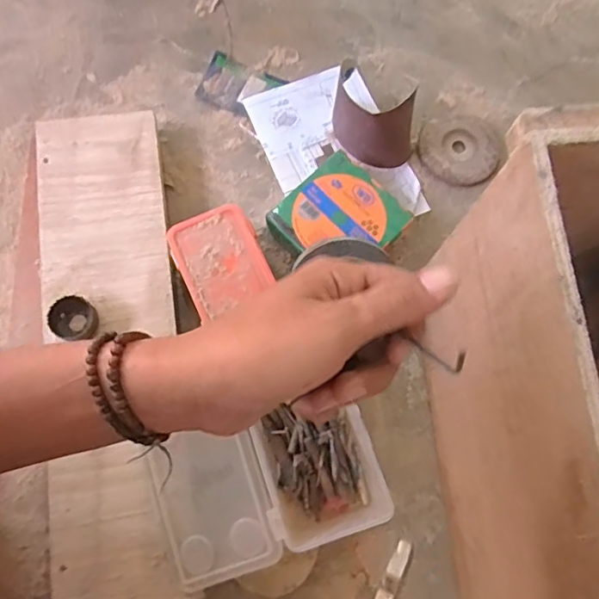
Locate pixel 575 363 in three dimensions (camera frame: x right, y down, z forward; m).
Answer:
(0.142, 0.033, 0.282)

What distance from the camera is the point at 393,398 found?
0.579 metres

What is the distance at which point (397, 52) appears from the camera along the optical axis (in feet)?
2.223

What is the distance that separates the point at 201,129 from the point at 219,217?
0.164m

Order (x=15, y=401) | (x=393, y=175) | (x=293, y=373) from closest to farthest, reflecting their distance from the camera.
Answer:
(x=293, y=373) → (x=15, y=401) → (x=393, y=175)

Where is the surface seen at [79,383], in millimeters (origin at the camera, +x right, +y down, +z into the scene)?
(-98, 37, 245)

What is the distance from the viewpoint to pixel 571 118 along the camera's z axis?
1.050ft

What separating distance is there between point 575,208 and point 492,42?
0.371 meters

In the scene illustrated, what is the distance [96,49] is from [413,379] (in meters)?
0.552

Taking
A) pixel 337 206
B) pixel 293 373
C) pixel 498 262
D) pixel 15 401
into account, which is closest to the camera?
pixel 293 373

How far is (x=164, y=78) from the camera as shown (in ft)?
2.184

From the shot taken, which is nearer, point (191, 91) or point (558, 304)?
point (558, 304)

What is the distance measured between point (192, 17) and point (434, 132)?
0.333 meters

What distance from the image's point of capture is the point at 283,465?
0.495 metres

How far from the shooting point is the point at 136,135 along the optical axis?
605 millimetres

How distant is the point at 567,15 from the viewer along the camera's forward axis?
0.701 metres

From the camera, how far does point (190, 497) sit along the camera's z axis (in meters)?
0.501

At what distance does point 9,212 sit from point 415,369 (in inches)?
19.12

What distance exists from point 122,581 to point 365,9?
2.255ft

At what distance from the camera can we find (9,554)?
0.511m

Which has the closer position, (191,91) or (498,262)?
(498,262)

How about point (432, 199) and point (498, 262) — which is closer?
point (498, 262)

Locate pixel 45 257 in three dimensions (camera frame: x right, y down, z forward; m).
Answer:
(-0.261, -0.043, 0.564)
